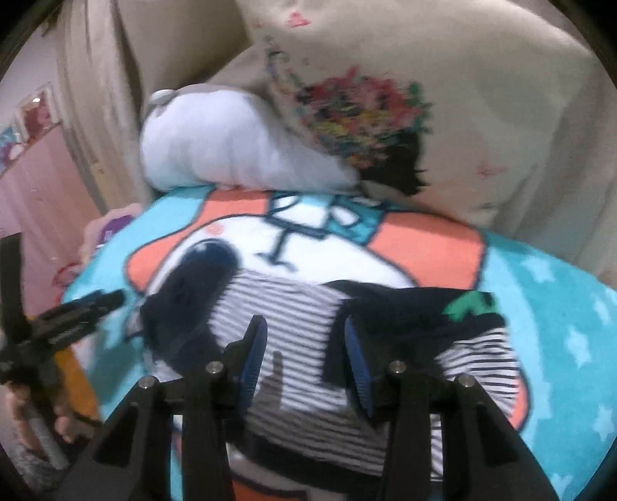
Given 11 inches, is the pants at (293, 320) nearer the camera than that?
yep
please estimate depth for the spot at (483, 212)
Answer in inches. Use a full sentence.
In this image, the depth of the spot at (483, 212) is roughly 9.4 inches.
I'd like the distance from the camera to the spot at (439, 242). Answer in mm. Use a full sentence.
The z-distance from the camera to the spot at (439, 242) is 241 millimeters.
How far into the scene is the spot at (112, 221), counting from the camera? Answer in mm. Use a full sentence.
The distance from the camera to the spot at (112, 221) is 852 millimeters.
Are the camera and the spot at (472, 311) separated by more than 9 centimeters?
yep
